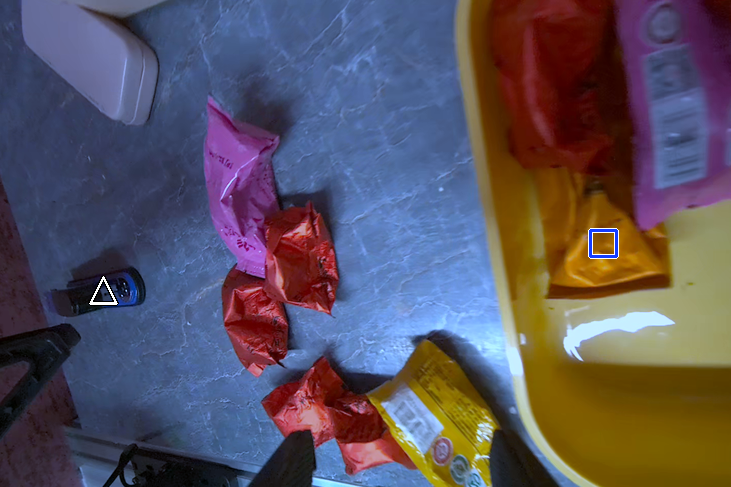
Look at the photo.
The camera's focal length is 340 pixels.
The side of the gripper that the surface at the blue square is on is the right.
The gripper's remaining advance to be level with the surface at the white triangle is 24.9 centimeters.
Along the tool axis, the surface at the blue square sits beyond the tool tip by 8.6 centimeters.
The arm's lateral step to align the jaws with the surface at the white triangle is 31.7 centimeters left.
